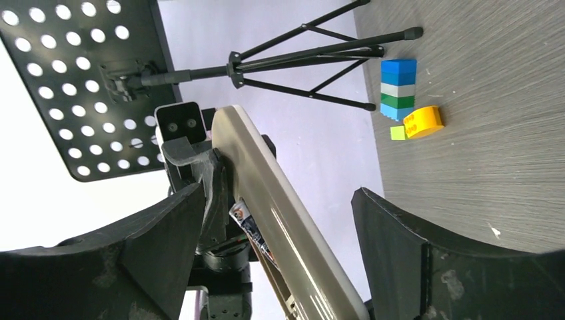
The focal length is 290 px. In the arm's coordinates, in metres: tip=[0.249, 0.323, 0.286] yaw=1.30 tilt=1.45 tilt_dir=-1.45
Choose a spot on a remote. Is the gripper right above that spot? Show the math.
Remote: pixel (286, 226)
Spot straight below the gripper: (278, 193)
Offset right in the image: about 0.019 m
Offset up in the image: about 0.025 m, after correcting for the viewing angle (in raw pixels, the point is below the landing spot)
Image right, in the arm's axes = (cos(yaw), sin(yaw)) = (cos(1.30), sin(1.30)) = (0.267, 0.964)
Image up, in the arm's axes = (-sin(yaw), cos(yaw)) = (-0.964, 0.267)
Move = offset right * image right + offset up * image up = 0.019 * (0.267, 0.964) + 0.025 * (-0.964, 0.267) = (-0.019, 0.025) m
New position = tip + move = (0.249, 0.323) + (-0.019, 0.025) = (0.230, 0.348) m
Length of the move = sqrt((-0.019)^2 + 0.025^2) = 0.031 m
Lined up (within 0.02 m)? 0.031 >= 0.02, so no
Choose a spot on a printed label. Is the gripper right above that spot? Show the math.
Printed label: pixel (247, 223)
Spot straight below the gripper: (278, 193)
Offset right in the image: about 0.014 m, after correcting for the viewing angle (in raw pixels, the point is left of the landing spot)
Offset up in the image: about 0.008 m, after correcting for the viewing angle (in raw pixels, the point is below the landing spot)
Image right, in the arm's axes = (cos(yaw), sin(yaw)) = (cos(1.30), sin(1.30)) = (0.267, 0.964)
Image up, in the arm's axes = (-sin(yaw), cos(yaw)) = (-0.964, 0.267)
Move = offset right * image right + offset up * image up = 0.014 * (0.267, 0.964) + 0.008 * (-0.964, 0.267) = (-0.004, 0.016) m
New position = tip + move = (0.249, 0.323) + (-0.004, 0.016) = (0.245, 0.339) m
Length of the move = sqrt((-0.004)^2 + 0.016^2) = 0.016 m
Lined up (within 0.02 m)? 0.016 < 0.02, so yes
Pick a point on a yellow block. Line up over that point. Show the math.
Yellow block: pixel (424, 121)
Spot straight below the gripper: (278, 193)
Offset right in the image: about -0.124 m, after correcting for the viewing angle (in raw pixels, the point is right of the landing spot)
Offset up in the image: about -0.235 m, after correcting for the viewing angle (in raw pixels, the point is above the landing spot)
Image right, in the arm's axes = (cos(yaw), sin(yaw)) = (cos(1.30), sin(1.30)) = (0.267, 0.964)
Image up, in the arm's axes = (-sin(yaw), cos(yaw)) = (-0.964, 0.267)
Move = offset right * image right + offset up * image up = -0.124 * (0.267, 0.964) + (-0.235) * (-0.964, 0.267) = (0.193, -0.182) m
New position = tip + move = (0.249, 0.323) + (0.193, -0.182) = (0.442, 0.141) m
Length of the move = sqrt(0.193^2 + (-0.182)^2) = 0.265 m
Lined up before the move (within 0.02 m)? 0.265 >= 0.02, so no
